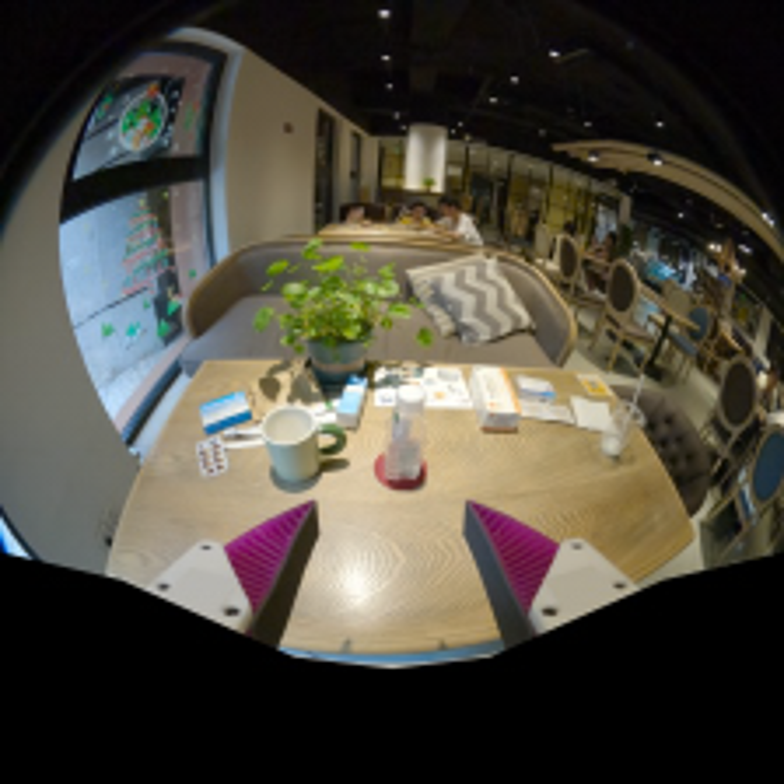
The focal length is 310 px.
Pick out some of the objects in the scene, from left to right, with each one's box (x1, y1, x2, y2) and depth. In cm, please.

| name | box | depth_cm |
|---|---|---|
| gray sofa | [178, 238, 578, 374] | 132.2 |
| pill blister pack | [196, 438, 228, 476] | 48.1 |
| blue and white box | [200, 392, 252, 434] | 52.9 |
| green potted plant | [256, 238, 424, 385] | 55.5 |
| white mug | [259, 406, 346, 483] | 48.2 |
| blue and white box | [336, 374, 368, 427] | 57.0 |
| clear plastic bottle | [385, 385, 427, 480] | 41.6 |
| gray zigzag pillow | [430, 259, 536, 343] | 131.6 |
| round back chair | [556, 234, 581, 284] | 246.7 |
| clear glass with straw | [602, 374, 644, 458] | 48.4 |
| round back chair | [606, 259, 640, 326] | 193.4 |
| green potted plant | [612, 224, 634, 259] | 439.2 |

